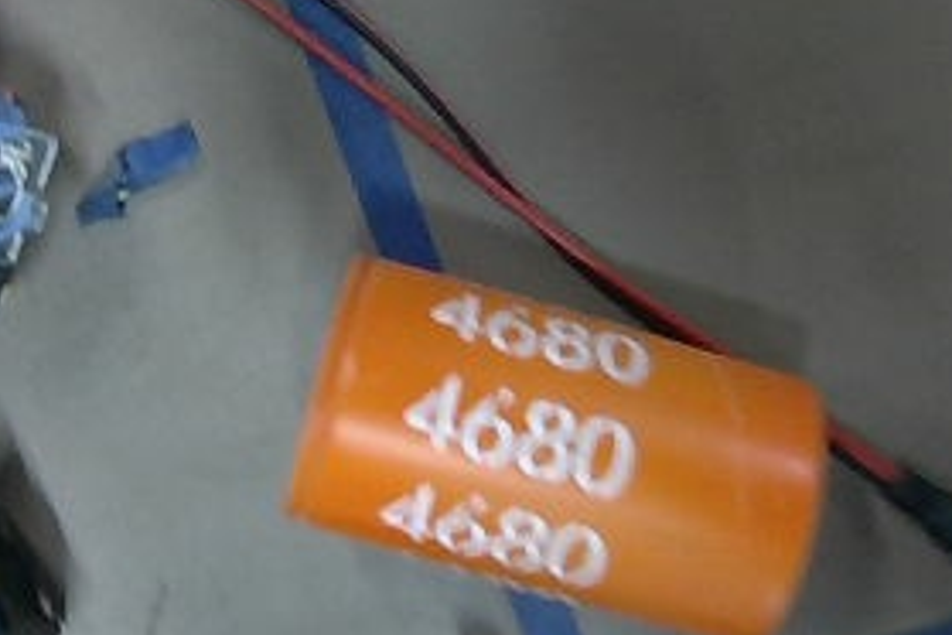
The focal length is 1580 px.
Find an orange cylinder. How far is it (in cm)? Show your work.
Pixel: (564, 452)
Opposite edges: (314, 385), (814, 523)
Size in the image = √((814 - 314)² + (523 - 385)²) = 519 px
Real size ≈ 8.0 cm
Distance = focal length · real size / size in the image = 1580 · 8.0 / 519 = 24.4 cm
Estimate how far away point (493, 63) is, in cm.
28.2
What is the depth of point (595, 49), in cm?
28.1
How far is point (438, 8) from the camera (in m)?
0.282
